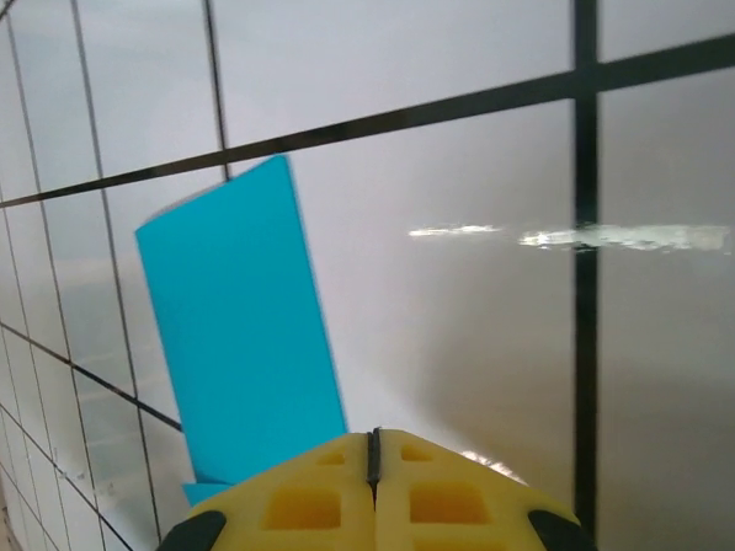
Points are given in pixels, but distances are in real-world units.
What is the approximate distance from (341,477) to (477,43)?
0.07 metres

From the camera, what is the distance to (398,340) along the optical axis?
0.11 metres

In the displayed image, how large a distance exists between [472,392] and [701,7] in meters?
0.07

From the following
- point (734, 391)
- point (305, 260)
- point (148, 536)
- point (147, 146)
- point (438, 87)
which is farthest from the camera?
point (148, 536)

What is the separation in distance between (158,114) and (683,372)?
0.537 feet

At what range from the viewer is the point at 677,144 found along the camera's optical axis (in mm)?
66

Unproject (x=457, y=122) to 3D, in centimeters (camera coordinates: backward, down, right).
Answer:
(-8.8, -2.8, 1.6)

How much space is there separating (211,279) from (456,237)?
9.3 cm

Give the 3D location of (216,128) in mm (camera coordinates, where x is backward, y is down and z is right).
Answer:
(-141, -43, -44)

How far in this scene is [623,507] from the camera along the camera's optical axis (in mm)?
79

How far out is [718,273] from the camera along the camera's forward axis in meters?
0.07

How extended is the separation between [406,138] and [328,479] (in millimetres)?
63

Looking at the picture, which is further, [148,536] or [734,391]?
[148,536]

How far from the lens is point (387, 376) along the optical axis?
110 millimetres

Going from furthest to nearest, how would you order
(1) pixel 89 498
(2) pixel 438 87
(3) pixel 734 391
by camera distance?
(1) pixel 89 498 → (2) pixel 438 87 → (3) pixel 734 391

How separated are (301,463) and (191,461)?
0.454 ft

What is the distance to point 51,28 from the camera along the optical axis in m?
0.22

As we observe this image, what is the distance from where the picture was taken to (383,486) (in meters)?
0.07

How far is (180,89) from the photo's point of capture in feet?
0.49

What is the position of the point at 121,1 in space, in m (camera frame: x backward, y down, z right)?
(-0.168, -0.095, -0.085)

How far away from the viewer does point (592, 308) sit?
0.252 ft

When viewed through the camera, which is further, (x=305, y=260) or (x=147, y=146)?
(x=147, y=146)

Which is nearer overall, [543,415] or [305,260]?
[543,415]
